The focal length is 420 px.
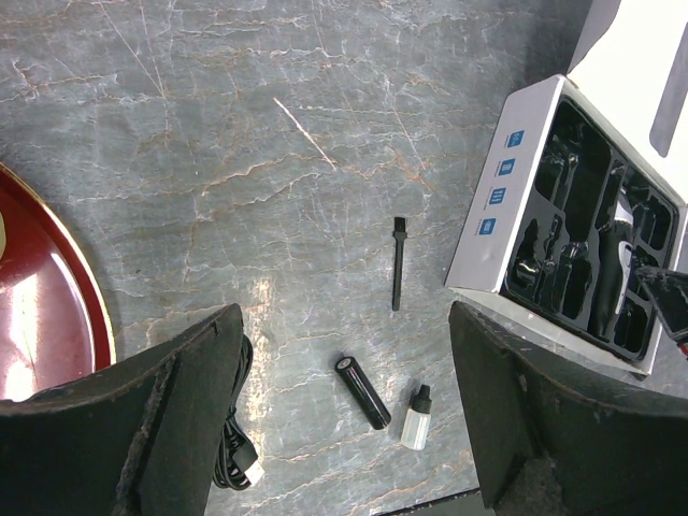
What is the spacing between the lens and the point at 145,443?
0.08 meters

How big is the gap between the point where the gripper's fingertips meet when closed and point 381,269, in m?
0.21

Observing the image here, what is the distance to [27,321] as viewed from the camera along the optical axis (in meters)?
0.23

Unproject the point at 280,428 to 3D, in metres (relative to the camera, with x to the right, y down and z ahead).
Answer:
(-0.053, 0.127, 0.316)

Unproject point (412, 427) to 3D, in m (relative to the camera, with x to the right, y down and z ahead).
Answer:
(0.054, 0.146, 0.365)

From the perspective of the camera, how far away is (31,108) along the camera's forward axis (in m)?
0.24

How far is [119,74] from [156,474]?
25.5 cm

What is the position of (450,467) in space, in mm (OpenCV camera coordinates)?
(97, 200, 403)

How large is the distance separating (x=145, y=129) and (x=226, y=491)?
0.832 feet

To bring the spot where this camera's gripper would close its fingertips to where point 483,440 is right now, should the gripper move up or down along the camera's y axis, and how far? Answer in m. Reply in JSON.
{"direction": "down", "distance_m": 0.030}

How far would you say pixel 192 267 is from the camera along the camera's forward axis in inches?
11.10

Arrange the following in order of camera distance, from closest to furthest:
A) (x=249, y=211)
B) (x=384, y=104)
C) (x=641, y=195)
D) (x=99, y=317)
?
(x=99, y=317) → (x=249, y=211) → (x=384, y=104) → (x=641, y=195)

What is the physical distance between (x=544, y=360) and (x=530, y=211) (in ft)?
0.98

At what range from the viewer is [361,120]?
0.34 meters

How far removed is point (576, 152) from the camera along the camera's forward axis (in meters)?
0.44

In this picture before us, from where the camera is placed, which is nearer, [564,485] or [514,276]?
[564,485]

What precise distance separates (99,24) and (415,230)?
0.27 m

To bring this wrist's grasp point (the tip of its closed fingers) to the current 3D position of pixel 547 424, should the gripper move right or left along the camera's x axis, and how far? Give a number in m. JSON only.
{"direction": "right", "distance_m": 0.038}

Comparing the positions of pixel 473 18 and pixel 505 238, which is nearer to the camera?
pixel 505 238

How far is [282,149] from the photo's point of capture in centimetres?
30.9

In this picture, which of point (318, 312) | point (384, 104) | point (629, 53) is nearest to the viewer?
point (318, 312)

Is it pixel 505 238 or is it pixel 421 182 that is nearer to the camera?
pixel 505 238

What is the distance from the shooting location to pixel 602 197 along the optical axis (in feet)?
1.37

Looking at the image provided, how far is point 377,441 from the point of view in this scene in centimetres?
36.0

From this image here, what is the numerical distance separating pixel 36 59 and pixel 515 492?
0.31 m

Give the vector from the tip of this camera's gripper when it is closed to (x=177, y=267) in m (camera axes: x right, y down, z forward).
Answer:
(-0.112, -0.014, 0.128)

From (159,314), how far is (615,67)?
452 millimetres
